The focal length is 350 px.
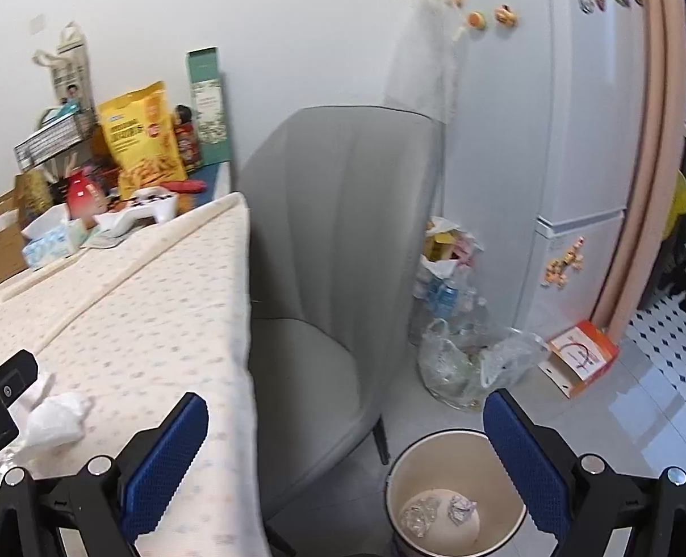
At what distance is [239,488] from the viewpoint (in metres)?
0.220

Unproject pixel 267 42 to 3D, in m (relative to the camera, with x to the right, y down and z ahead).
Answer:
(-0.227, -0.713, 0.860)

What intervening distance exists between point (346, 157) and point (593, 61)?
0.672 m

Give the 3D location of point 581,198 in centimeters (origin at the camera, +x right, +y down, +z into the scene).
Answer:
(65.1, -22.6, 77.5)

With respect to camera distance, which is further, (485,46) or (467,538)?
(485,46)

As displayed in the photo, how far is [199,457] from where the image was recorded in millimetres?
228

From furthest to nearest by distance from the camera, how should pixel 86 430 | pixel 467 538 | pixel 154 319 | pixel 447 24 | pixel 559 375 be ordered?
pixel 559 375, pixel 447 24, pixel 467 538, pixel 154 319, pixel 86 430

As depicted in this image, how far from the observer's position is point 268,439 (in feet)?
1.818

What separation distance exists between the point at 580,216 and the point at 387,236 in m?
0.700

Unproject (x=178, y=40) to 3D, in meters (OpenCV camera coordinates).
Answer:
(-0.489, -0.717, 0.774)

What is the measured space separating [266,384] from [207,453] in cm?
42.9

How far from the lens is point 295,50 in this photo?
35.28 inches

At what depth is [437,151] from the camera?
466 millimetres

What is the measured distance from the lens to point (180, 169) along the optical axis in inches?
32.55

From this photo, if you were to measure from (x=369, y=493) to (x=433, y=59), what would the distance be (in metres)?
1.343

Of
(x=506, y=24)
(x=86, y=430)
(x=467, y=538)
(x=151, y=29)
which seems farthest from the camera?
(x=151, y=29)

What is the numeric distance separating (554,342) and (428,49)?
1091mm

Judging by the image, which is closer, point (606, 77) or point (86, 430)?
point (86, 430)

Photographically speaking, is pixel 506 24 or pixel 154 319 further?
pixel 506 24

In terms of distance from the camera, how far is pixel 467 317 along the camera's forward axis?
1121 mm

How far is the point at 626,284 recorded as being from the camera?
0.945 metres

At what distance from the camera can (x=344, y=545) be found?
2.324 feet

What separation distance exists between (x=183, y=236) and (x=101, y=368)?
285 millimetres
